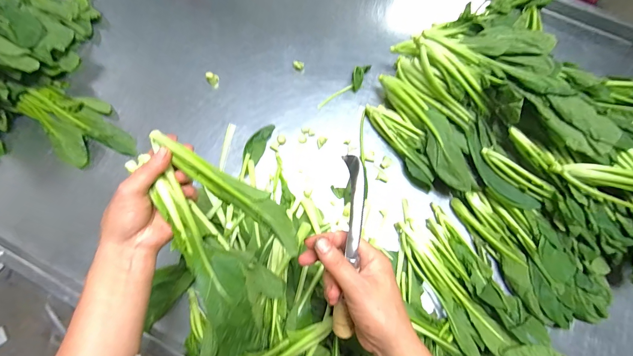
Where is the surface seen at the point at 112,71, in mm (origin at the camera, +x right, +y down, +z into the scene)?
(-476, -248, 671)

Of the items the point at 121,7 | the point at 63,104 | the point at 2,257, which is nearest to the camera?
the point at 2,257

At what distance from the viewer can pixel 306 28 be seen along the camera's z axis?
2.344ft

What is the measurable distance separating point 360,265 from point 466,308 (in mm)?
328

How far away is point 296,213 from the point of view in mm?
554

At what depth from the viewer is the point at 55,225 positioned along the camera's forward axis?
0.581m

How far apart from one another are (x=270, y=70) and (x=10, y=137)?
571mm

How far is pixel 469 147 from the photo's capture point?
0.557 meters

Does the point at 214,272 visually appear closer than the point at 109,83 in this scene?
Yes

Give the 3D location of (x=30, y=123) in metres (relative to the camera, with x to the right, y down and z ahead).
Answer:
(-0.618, -0.117, 0.623)

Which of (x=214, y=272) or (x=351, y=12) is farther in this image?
(x=351, y=12)

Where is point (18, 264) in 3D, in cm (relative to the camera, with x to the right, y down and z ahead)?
(-53.7, 15.5, 51.9)

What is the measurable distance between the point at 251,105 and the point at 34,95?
1.520ft

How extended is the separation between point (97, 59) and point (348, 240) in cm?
74.7

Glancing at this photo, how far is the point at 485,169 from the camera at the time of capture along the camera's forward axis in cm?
55.4

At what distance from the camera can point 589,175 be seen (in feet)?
1.551

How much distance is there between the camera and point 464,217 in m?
0.586

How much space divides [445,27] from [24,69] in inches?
35.54

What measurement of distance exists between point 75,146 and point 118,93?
14.7 centimetres

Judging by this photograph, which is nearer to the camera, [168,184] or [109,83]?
[168,184]

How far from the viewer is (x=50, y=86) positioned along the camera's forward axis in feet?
2.084

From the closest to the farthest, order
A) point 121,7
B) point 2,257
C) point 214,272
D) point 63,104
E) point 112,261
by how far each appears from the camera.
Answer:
point 214,272 → point 112,261 → point 2,257 → point 63,104 → point 121,7

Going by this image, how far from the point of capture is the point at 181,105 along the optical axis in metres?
0.652
